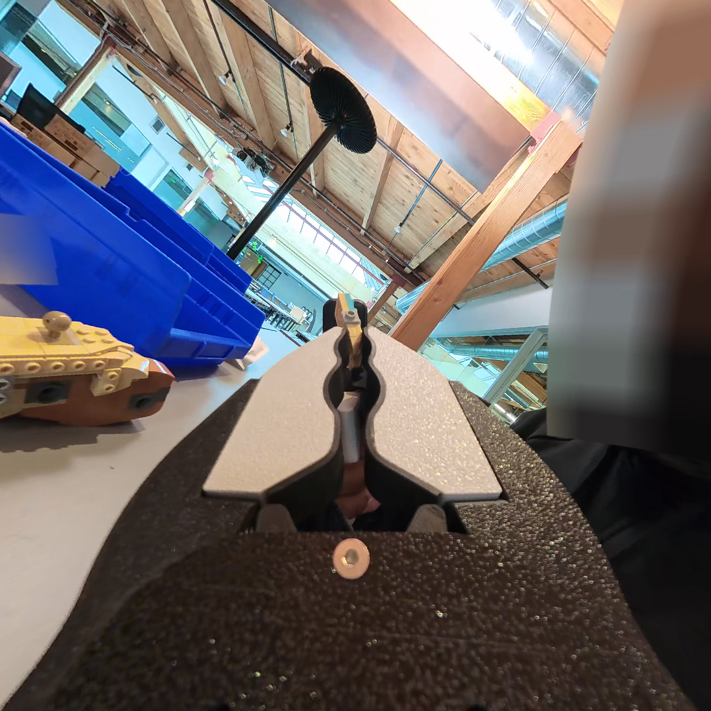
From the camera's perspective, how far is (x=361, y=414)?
0.702ft

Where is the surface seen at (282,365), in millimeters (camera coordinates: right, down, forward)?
(-25, 3, 100)

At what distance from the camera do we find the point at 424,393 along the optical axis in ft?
0.292

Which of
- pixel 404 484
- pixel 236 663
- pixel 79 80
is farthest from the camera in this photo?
pixel 79 80

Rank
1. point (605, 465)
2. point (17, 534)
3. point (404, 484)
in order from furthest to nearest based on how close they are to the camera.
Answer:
1. point (605, 465)
2. point (17, 534)
3. point (404, 484)

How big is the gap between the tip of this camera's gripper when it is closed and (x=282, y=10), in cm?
284.0

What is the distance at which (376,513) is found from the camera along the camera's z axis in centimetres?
26.5

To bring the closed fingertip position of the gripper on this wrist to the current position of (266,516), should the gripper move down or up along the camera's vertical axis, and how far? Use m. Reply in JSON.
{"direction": "down", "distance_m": 0.042}

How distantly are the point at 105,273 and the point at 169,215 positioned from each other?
1.506ft

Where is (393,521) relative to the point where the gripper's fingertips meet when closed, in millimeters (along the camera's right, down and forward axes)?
(38, 173, 150)

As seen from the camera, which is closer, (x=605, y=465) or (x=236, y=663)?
(x=236, y=663)

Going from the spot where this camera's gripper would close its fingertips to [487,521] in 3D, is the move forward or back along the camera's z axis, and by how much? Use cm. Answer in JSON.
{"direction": "back", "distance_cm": 8.5}

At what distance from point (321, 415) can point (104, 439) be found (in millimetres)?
180

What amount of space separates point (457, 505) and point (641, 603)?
214mm

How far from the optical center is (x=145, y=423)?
22.1 cm

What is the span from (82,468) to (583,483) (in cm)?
35.4

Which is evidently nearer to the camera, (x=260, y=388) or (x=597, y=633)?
(x=597, y=633)

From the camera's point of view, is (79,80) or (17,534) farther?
(79,80)

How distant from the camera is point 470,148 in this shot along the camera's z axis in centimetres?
196.7

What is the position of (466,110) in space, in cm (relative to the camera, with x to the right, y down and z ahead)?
(72.2, -160.2, 194.8)

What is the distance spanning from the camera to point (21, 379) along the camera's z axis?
14.3 cm

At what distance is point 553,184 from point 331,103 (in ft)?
7.421

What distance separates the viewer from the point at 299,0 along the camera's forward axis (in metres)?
1.897

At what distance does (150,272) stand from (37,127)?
289.0 centimetres

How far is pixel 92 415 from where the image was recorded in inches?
7.09

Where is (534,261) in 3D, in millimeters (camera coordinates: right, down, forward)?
(2203, -1162, 3678)

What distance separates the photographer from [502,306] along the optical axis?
4.175m
